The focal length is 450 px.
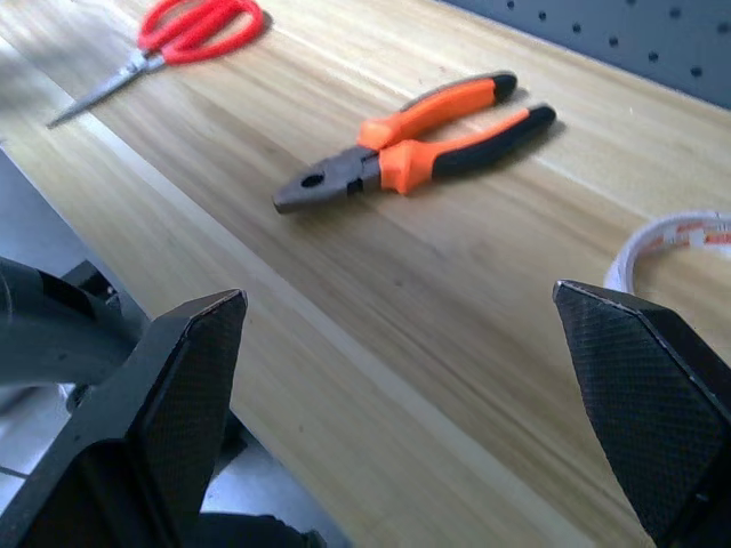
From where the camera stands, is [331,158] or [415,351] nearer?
[415,351]

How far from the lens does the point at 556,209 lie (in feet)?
0.717

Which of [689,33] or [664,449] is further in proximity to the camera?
[689,33]

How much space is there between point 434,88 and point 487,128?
4.7 centimetres

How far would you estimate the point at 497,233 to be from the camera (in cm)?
21.3

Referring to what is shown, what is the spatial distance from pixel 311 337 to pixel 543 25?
27.1 centimetres

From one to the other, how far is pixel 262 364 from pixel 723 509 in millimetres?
154

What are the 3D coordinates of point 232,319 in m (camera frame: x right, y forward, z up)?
(-0.026, 0.093, -0.010)

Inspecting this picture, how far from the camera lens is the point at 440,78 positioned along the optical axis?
0.282 metres

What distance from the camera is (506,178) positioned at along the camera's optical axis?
0.760ft

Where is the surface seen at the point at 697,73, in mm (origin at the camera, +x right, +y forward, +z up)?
(201, 266, 118)

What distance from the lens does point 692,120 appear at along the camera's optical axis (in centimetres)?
24.6

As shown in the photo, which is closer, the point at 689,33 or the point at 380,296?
the point at 380,296

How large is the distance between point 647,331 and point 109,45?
0.397 metres

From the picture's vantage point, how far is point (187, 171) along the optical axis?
253mm

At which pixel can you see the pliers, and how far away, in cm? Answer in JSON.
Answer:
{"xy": [417, 147], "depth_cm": 22.3}

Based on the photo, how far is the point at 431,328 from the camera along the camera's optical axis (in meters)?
0.188

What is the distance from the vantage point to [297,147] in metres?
0.257
